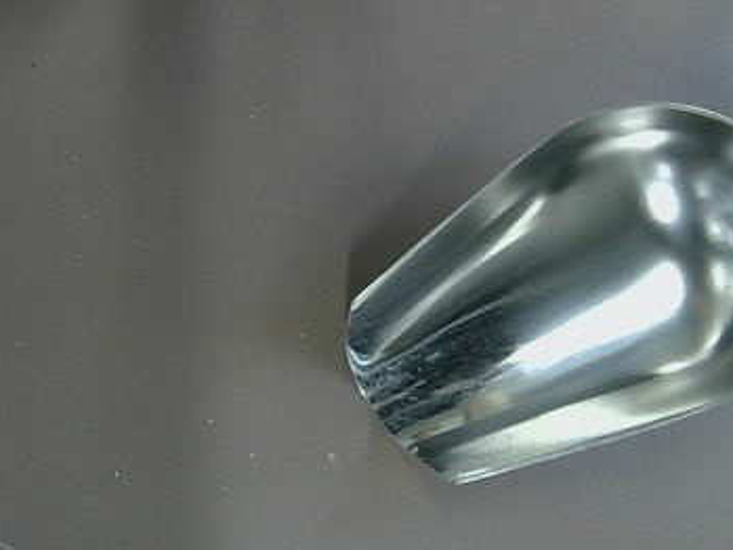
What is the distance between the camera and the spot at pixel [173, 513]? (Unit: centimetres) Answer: 33.4 centimetres.
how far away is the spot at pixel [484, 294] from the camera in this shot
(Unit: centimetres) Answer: 31.1 centimetres.
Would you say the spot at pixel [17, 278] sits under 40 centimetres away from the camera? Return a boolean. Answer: True
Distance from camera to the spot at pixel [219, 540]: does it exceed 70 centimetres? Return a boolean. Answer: False
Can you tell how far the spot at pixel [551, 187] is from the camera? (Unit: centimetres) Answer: 30.4 centimetres.
